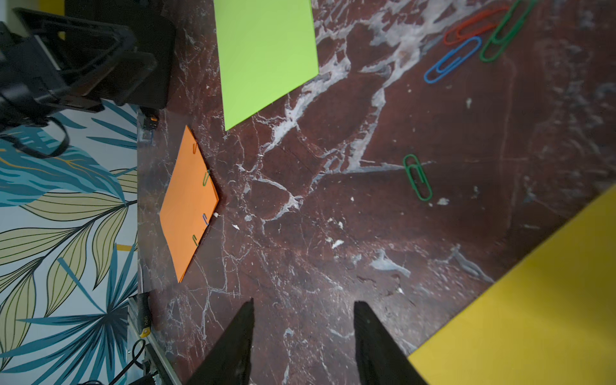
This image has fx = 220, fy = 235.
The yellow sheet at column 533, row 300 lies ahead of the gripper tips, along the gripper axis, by 7 mm.
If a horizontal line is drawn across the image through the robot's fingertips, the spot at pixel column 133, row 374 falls below it.
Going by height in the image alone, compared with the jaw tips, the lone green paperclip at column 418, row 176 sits higher.
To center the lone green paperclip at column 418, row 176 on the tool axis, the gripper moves 70 mm to the right and 35 mm up.
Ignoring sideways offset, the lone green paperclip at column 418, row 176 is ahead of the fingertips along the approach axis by 60 mm.
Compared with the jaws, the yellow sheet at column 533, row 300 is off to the right.
